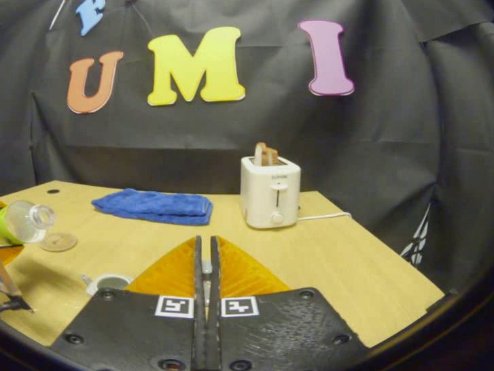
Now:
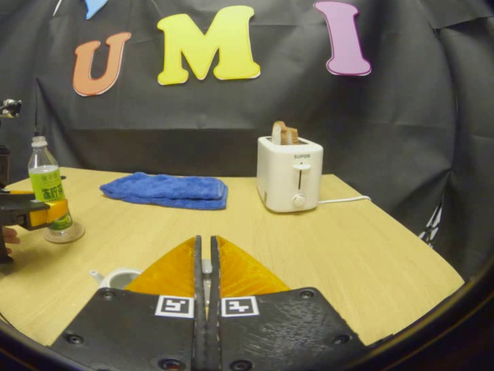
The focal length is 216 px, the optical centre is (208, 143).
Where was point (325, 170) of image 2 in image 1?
[305, 188]
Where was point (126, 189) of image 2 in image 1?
[116, 204]
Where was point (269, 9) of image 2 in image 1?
[255, 29]
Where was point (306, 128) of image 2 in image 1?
[289, 148]
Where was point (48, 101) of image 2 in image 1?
[43, 116]
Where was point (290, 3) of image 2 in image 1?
[276, 23]
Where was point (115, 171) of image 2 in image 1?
[107, 187]
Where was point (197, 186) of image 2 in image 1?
[183, 203]
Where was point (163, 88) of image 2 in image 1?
[152, 109]
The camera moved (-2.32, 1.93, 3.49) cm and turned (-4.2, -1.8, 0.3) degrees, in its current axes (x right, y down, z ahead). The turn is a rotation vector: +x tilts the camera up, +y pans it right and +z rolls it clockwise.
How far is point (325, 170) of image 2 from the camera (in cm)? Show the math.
Same point in image 1: (305, 188)
Lens distortion: too large to triangulate
Depth ≈ 65.7 cm
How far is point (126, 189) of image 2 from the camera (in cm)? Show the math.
Same point in image 1: (116, 204)
Lens distortion: too large to triangulate
Depth ≈ 56.8 cm
